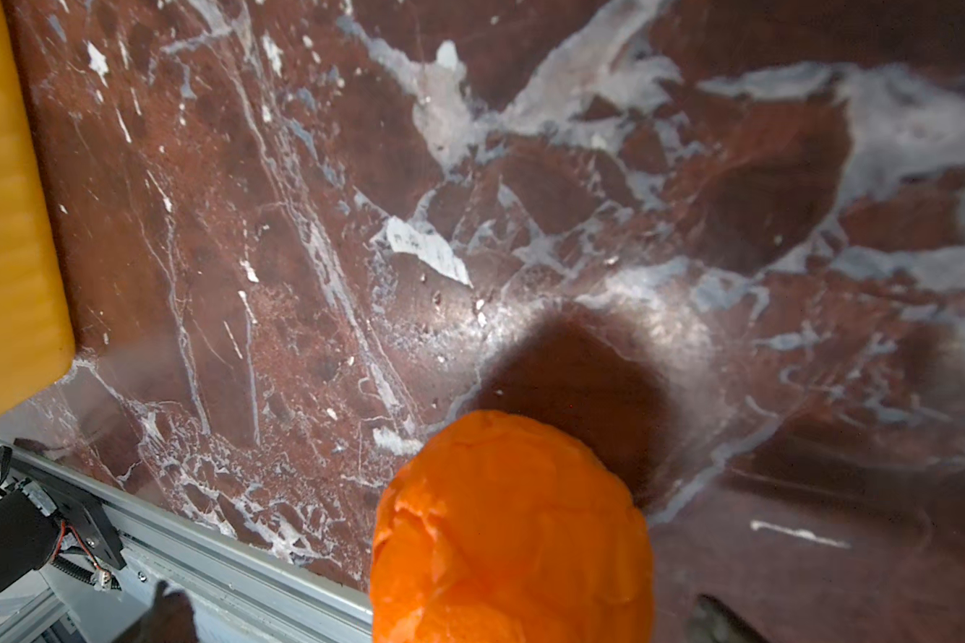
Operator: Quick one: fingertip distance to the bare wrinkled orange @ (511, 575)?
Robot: 18 millimeters
